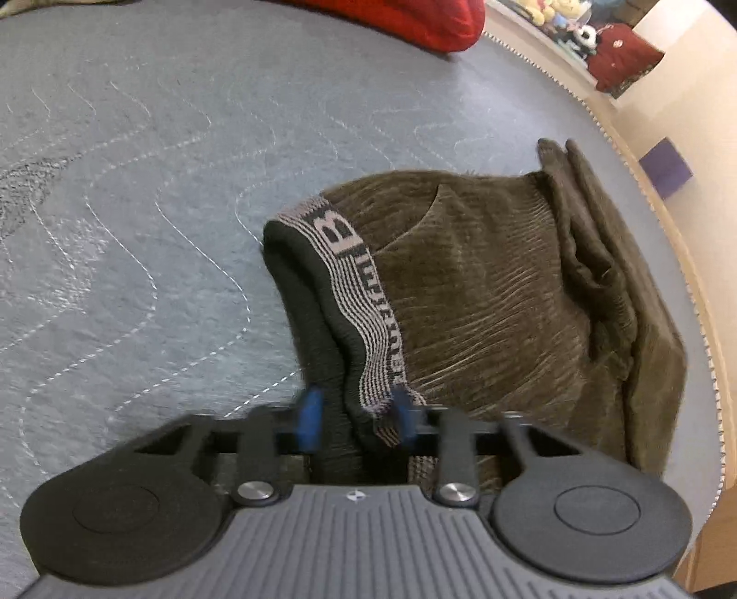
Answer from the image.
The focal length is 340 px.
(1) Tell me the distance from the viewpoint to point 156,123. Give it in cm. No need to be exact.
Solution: 20 centimetres
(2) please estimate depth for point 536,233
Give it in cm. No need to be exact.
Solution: 30 centimetres
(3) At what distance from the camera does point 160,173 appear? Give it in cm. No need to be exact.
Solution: 19 centimetres
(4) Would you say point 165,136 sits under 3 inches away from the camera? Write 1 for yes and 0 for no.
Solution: 0
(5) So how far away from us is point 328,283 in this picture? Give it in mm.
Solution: 178 millimetres
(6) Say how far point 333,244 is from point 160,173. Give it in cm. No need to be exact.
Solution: 13 centimetres
